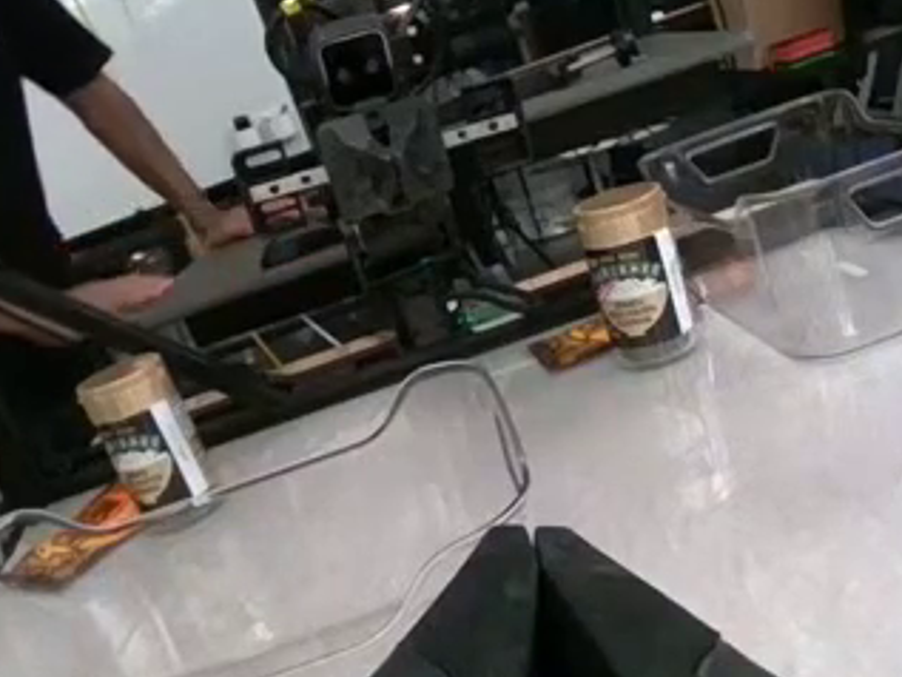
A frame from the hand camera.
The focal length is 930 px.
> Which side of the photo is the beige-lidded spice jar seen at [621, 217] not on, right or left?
left
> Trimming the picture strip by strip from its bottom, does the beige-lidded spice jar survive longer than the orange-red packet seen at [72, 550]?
yes
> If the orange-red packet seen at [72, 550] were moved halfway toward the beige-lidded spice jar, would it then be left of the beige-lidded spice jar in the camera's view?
yes
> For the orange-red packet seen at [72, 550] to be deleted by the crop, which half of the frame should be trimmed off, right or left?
left
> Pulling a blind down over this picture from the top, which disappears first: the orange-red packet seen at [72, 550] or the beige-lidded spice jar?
the beige-lidded spice jar
